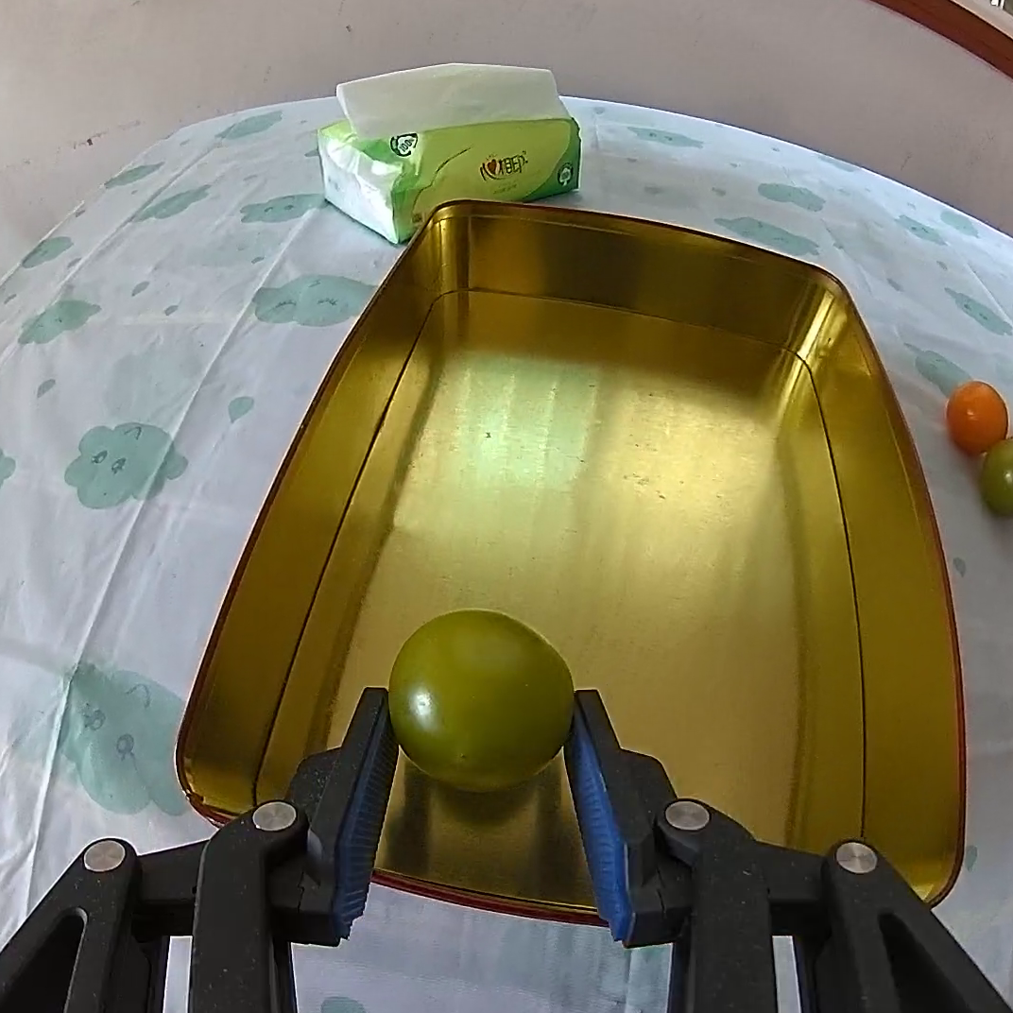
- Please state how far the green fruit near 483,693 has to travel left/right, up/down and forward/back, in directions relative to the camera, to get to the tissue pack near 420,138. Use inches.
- left: 1.3 inches, up: 9.4 inches, forward: 5.5 inches
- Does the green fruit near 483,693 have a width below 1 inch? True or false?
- false
